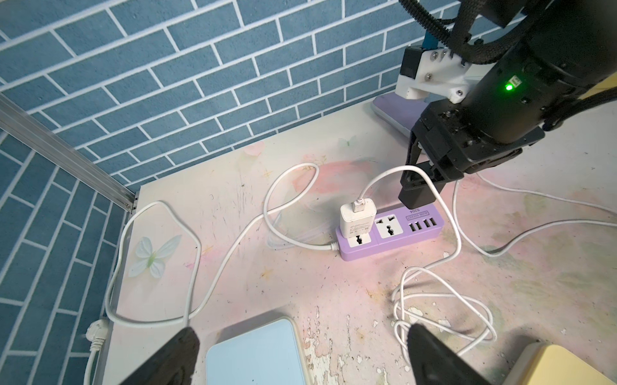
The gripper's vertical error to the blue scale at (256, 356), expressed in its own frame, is 20.2 cm down.
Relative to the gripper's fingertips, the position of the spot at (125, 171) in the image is higher.
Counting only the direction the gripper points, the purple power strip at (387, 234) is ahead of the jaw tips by 21.5 cm.
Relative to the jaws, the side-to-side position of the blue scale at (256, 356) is 5.8 cm to the left.
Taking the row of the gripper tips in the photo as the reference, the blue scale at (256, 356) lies below it.
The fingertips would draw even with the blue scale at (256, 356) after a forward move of 10.6 cm.
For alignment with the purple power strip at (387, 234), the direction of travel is right.
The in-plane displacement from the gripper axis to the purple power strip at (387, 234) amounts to 13.1 cm to the right and 9.8 cm down.
